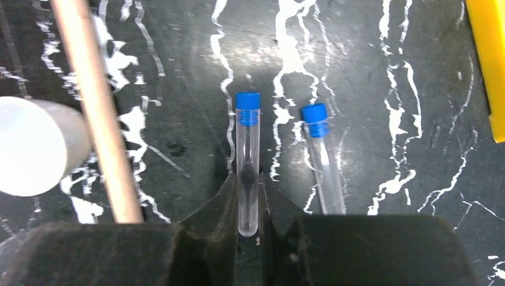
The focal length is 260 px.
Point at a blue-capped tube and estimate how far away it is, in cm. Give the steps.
Pixel: (327, 173)
Opposite edges: (312, 162), (335, 157)
Span in the image = √((335 − 312)² + (162 − 157)²) = 24 px
Actual span ≈ 1.3 cm
Depth = focal length × actual span ÷ span in the image = 260 × 1.3 ÷ 24 = 14.1 cm
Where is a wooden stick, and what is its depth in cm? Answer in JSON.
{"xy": [72, 12], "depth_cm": 12.7}
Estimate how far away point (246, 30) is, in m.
0.138
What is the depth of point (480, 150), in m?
0.151
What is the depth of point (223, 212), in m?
0.088
